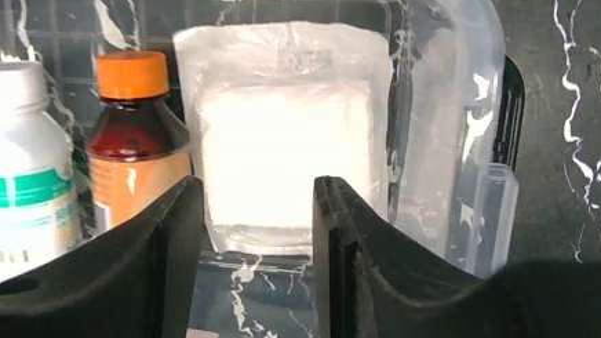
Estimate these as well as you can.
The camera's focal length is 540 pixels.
Left/right direction to push the white bottle to the orange cap located at [133, 76]: right.
To place the white gauze pack at the orange cap located at [133, 76], the robot would have to move it horizontally to the left in the image.
The vertical direction in the picture that takes the white gauze pack to the orange cap located at [133, 76] is up.
